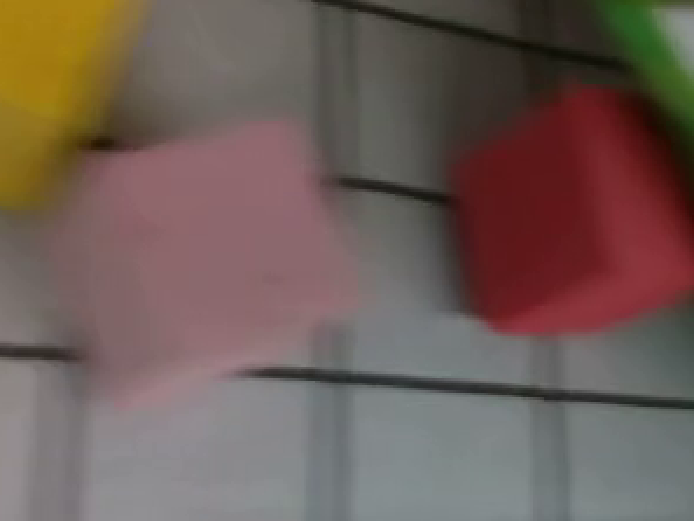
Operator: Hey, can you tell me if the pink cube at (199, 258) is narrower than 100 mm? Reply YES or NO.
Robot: YES
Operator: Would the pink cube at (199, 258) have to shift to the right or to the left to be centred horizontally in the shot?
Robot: Right
